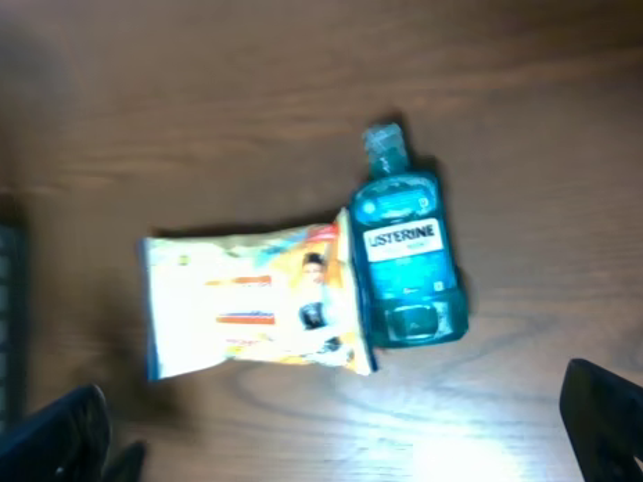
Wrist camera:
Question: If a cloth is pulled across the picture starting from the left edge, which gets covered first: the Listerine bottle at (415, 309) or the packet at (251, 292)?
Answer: the packet

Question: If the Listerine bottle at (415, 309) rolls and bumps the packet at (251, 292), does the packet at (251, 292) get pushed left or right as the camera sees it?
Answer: left

